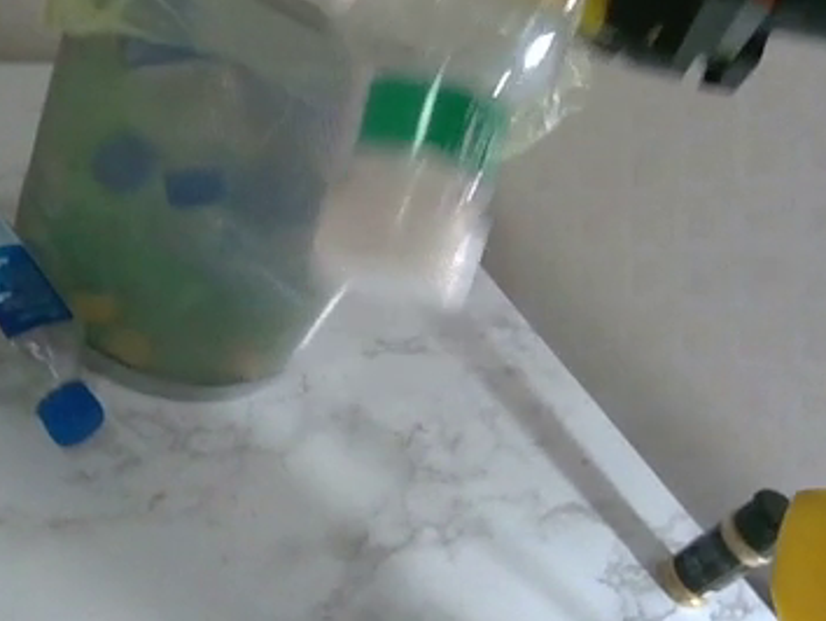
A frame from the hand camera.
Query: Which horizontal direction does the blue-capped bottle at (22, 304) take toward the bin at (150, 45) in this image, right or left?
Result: Right.
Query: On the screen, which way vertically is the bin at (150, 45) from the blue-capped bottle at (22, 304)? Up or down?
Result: Up.
